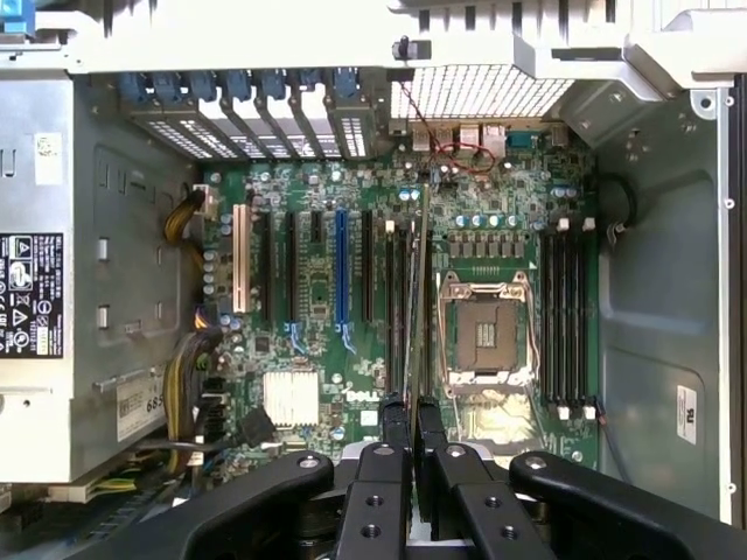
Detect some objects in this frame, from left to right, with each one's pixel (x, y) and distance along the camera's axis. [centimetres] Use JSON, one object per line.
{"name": "black yellow cable bundle", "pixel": [175, 224], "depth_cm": 31.0}
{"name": "black yellow cable bundle", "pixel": [181, 389], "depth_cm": 29.6}
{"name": "green motherboard", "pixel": [313, 271], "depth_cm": 37.7}
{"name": "red black wire", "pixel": [440, 149], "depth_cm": 36.2}
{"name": "metal computer case", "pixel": [649, 91], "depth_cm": 23.8}

